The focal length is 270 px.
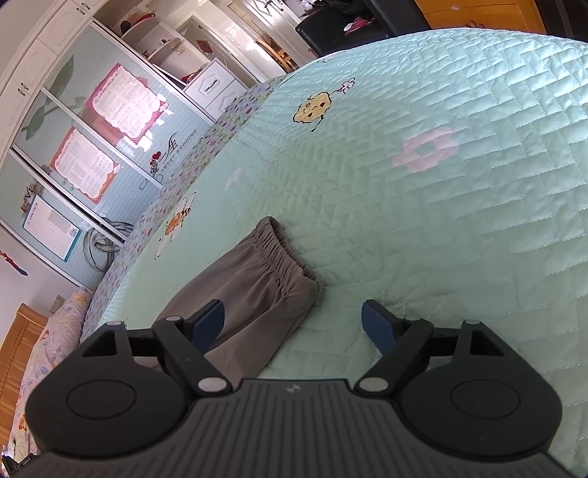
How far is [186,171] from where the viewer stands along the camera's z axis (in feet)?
3.25

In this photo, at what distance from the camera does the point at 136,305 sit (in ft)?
1.61

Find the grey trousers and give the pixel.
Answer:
(257,278)

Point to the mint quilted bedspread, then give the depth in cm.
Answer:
(459, 228), 13.4 cm

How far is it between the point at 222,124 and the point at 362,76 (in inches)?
33.97

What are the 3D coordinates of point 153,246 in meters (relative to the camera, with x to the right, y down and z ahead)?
(-0.377, 0.019, 0.660)

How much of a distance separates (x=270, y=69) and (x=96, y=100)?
9.690 feet

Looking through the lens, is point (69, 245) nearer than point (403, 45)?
No

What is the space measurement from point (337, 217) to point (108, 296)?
108.1cm

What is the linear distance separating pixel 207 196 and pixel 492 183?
500mm

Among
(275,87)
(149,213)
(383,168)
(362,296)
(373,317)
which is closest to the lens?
(373,317)

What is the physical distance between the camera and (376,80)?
29.3 centimetres

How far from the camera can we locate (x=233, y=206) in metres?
0.39

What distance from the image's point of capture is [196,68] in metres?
2.16

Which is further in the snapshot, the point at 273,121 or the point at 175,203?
the point at 175,203

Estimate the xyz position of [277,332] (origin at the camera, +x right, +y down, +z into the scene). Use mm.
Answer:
(-12, 64, 180)

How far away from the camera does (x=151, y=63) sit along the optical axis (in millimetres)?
1793

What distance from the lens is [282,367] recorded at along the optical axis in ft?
0.55

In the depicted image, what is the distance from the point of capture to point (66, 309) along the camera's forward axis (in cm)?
123.3
